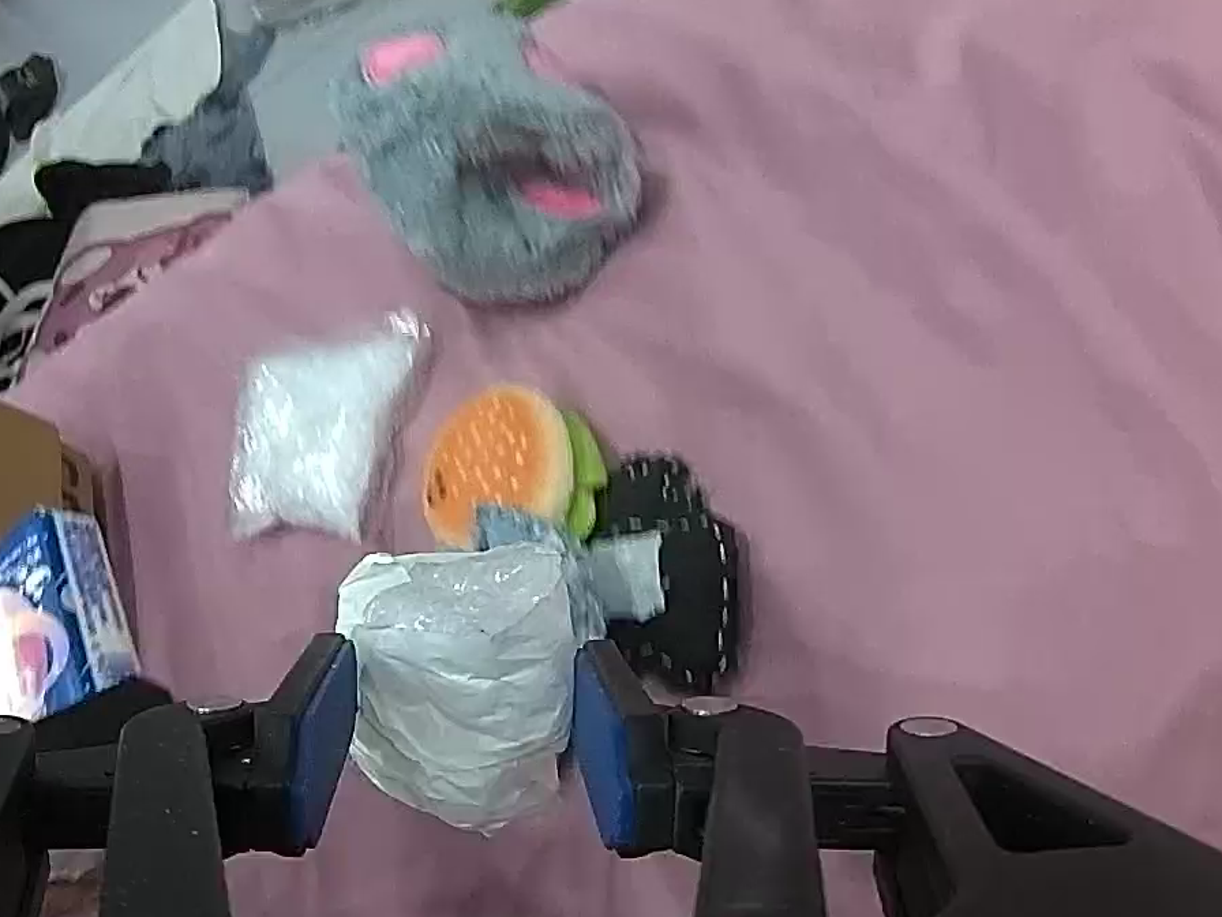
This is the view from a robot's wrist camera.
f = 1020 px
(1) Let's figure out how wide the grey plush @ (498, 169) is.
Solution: 96 mm
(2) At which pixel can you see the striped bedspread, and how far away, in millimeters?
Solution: no striped bedspread in view
